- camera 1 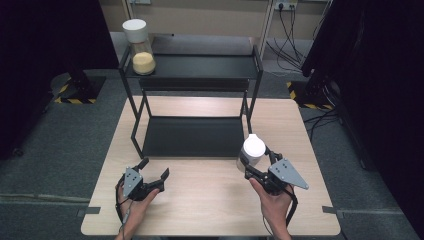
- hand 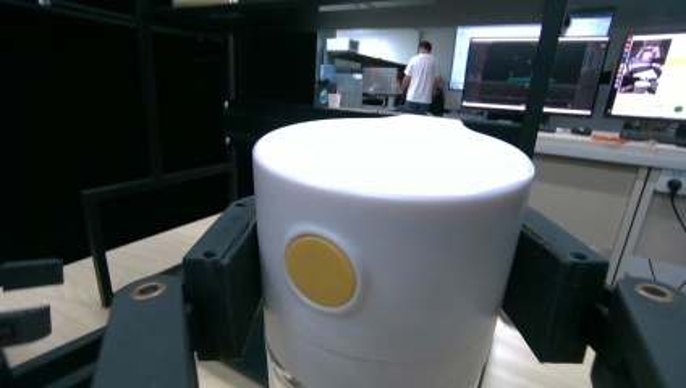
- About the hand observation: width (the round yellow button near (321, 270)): 0.014 m
